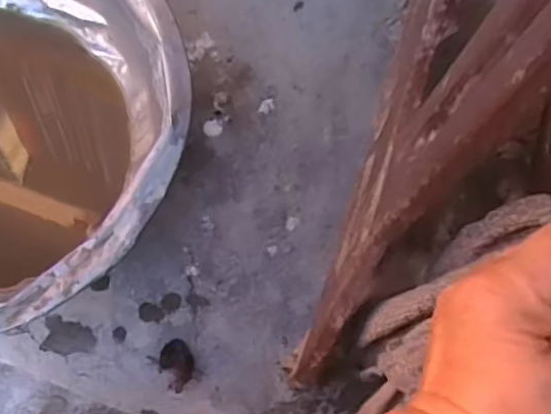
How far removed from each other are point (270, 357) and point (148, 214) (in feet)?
0.549

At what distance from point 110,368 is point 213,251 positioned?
13.9cm

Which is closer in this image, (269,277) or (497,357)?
(497,357)

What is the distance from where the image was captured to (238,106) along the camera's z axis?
61.2 centimetres

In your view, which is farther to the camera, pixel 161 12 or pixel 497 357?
pixel 161 12

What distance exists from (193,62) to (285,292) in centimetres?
24.4

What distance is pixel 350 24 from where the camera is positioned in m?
0.651

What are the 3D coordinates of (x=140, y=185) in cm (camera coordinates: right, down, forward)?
(-10.4, -1.6, 46.6)

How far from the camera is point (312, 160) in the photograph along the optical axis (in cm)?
59.4

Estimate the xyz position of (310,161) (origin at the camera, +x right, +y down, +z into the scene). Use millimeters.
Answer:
(28, -38, 593)

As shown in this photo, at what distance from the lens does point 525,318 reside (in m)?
0.232

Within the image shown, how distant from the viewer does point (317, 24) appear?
2.136 feet

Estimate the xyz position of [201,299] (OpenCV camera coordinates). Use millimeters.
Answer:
(-66, 81, 538)

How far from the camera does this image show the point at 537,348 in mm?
229

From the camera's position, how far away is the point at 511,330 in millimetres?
228

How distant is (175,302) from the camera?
21.01 inches

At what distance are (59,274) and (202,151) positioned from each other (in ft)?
0.673

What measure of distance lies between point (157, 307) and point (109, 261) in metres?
0.101

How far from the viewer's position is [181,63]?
0.504 m

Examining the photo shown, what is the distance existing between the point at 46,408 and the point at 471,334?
53.2 cm
